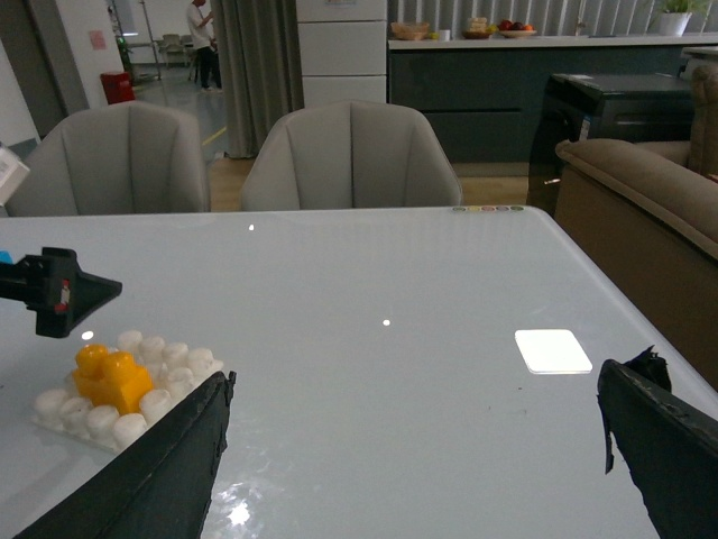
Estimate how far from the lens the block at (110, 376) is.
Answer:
15.4 in.
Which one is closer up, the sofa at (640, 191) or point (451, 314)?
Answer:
Point (451, 314).
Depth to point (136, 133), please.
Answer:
40.5 in.
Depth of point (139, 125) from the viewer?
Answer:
40.3 in.
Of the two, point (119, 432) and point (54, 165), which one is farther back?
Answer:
Point (54, 165).
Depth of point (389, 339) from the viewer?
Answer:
20.9 in.
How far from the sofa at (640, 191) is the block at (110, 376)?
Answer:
51.2 in.
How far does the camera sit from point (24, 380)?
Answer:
19.0 in.
